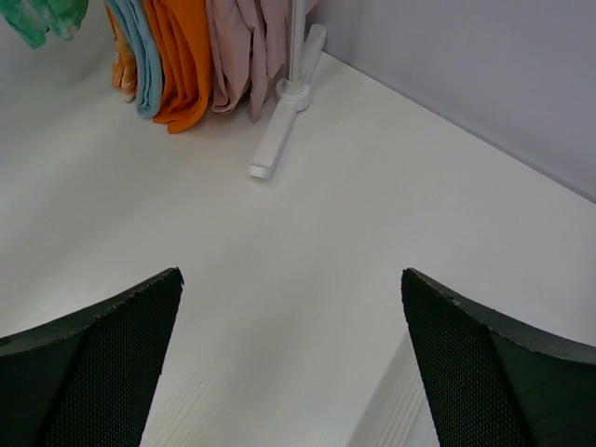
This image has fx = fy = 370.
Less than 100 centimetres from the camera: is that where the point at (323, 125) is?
yep
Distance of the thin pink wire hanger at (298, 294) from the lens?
not in the image
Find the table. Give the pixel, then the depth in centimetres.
(372, 186), 55.2 centimetres
